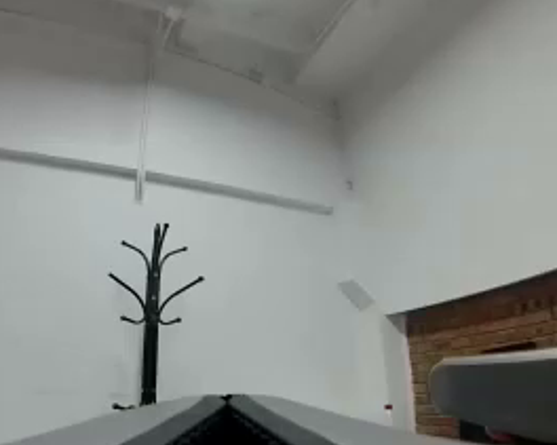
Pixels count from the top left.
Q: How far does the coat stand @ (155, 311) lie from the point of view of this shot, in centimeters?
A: 112.9 centimeters
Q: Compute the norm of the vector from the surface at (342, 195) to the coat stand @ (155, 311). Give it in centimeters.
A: 161.3 centimeters
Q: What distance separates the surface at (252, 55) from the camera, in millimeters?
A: 2430 millimeters
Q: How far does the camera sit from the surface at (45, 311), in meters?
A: 1.132 meters
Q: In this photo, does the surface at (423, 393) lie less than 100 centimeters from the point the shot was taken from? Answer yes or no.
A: No
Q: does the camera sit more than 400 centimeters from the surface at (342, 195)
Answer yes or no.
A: No
